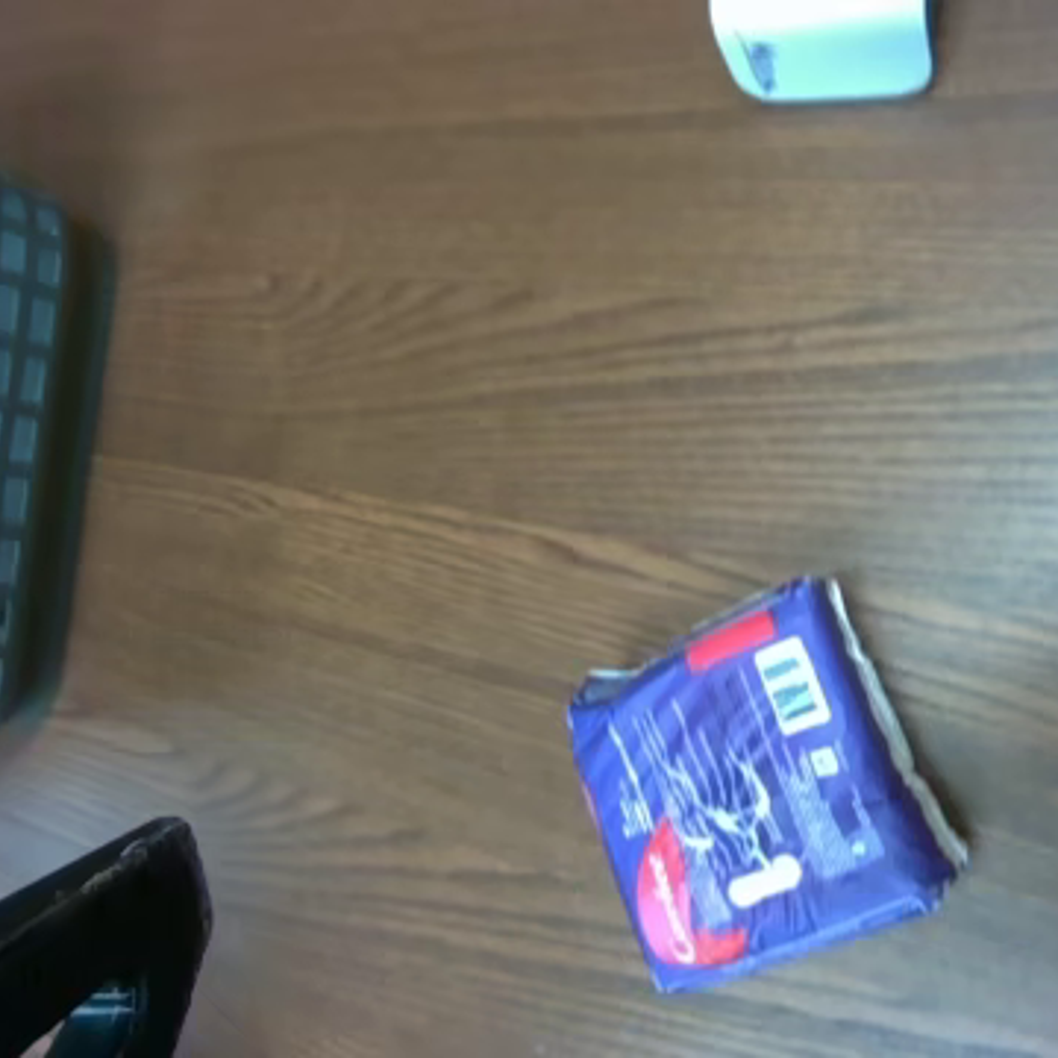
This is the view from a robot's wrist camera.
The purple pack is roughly 0.12m across.
